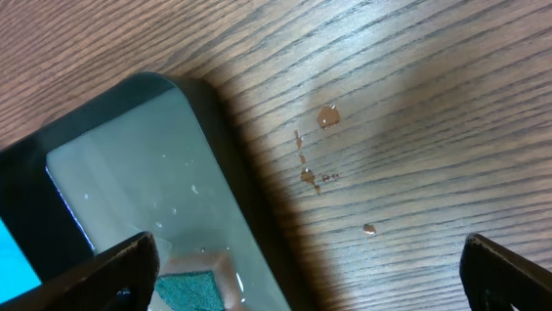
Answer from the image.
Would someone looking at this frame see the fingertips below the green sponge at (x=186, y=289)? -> No.
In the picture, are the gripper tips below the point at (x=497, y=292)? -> No.
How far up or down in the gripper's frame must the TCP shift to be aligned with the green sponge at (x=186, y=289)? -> Down by 4.7 inches.
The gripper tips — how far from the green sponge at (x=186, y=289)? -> 6.6 inches.
